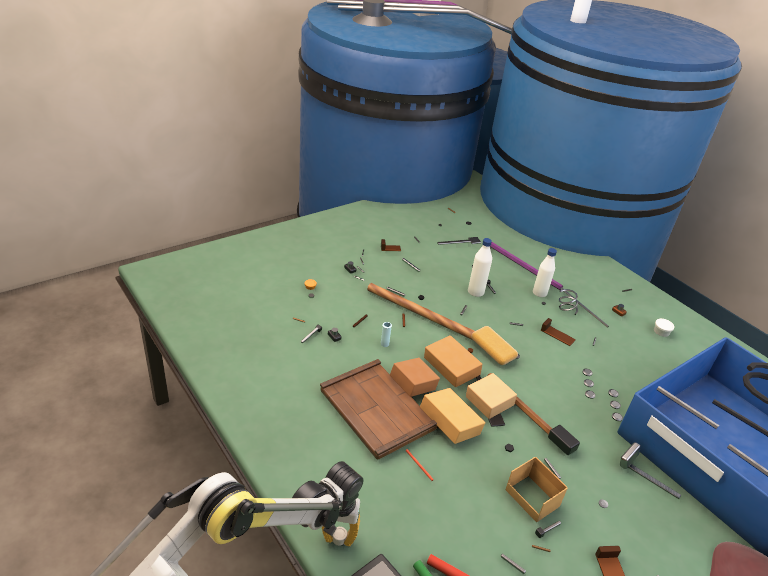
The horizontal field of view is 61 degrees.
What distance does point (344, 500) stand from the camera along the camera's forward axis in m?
1.56

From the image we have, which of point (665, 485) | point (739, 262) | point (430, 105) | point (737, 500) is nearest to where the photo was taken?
point (737, 500)

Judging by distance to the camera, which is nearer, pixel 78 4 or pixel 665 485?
pixel 665 485

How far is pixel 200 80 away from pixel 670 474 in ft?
9.76

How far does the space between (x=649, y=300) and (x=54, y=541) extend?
8.439ft

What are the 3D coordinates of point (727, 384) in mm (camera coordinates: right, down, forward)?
(1253, 352, 2361)

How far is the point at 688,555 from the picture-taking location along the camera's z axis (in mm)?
1819

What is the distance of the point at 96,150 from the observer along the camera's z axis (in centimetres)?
341.2

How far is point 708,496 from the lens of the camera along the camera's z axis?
1.93m

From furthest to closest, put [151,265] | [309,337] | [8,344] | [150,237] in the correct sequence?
[150,237] > [8,344] > [151,265] > [309,337]

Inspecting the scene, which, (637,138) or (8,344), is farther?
(8,344)

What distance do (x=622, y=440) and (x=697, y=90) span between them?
4.701ft

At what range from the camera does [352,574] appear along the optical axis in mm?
1685

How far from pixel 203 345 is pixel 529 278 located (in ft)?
4.59

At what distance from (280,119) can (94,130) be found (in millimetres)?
1086

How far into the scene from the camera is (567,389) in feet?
7.54

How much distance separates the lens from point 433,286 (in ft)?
8.90

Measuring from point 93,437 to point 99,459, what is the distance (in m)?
0.13

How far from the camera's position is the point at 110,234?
3.72 metres

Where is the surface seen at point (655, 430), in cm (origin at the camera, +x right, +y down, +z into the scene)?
(84.4, 44.3, 201.2)

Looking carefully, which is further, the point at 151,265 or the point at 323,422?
the point at 151,265

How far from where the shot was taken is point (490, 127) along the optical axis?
3818 millimetres

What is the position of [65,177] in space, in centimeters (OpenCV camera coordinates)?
(-167.0, -57.9, 339.4)
